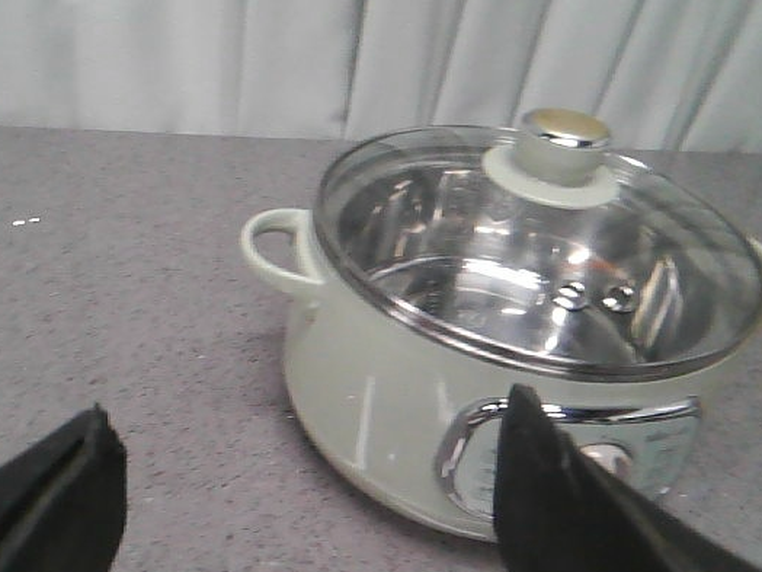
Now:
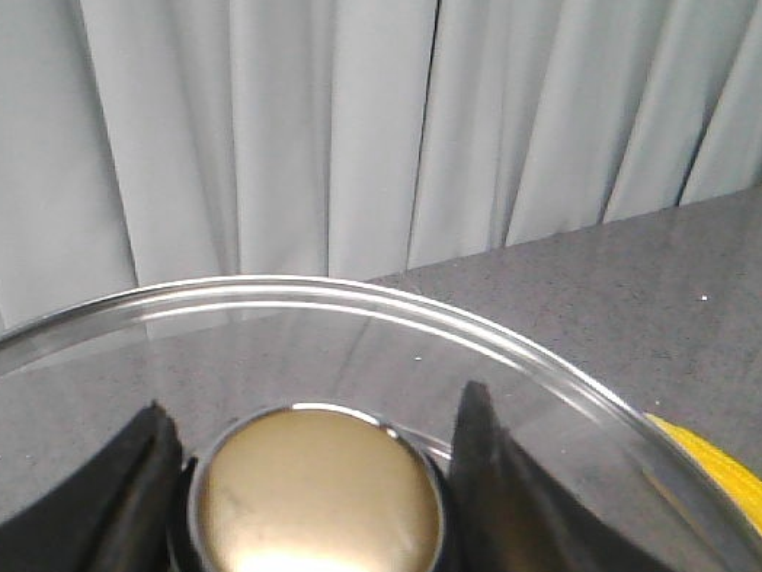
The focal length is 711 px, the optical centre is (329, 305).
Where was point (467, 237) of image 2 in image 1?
[641, 127]
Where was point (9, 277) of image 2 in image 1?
[251, 50]
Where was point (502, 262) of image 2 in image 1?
[669, 156]
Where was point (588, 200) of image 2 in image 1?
out of view
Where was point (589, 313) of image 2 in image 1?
[749, 205]
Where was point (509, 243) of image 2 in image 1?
[679, 144]
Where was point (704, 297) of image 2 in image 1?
out of view
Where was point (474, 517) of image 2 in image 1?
on the gripper
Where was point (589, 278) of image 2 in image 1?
[753, 183]
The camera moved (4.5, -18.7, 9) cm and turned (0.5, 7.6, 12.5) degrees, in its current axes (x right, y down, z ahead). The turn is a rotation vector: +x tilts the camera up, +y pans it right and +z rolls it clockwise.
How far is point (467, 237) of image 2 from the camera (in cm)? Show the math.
Match in image 1: (641, 127)
Lens distortion: small
Corrected for the turn = (641, 127) rotated by (-0.5, -7.6, -12.5) degrees = (492, 91)
Disparity in y = 91 - 237 = -146 px
Pixels from centre = 91 - 305 = -214 px
Depth = (focal length × move down - pixels from centre × move ahead) / disparity = (711 × (-18.7) - (-214) × 9) / (-146) = (-13295.7 - (-1926)) / (-146) = -11369.7 / (-146) = 77.9 cm
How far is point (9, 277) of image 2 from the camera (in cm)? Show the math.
Match in image 1: (251, 50)
Lens distortion: small
Corrected for the turn = (251, 50) rotated by (-0.5, -7.6, -12.5) degrees = (100, 84)
Disparity in y = 84 - 277 = -193 px
Pixels from centre = 84 - 305 = -221 px
Depth = (focal length × move down - pixels from centre × move ahead) / disparity = (711 × (-18.7) - (-221) × 9) / (-193) = (-13295.7 - (-1989)) / (-193) = -11306.7 / (-193) = 58.6 cm
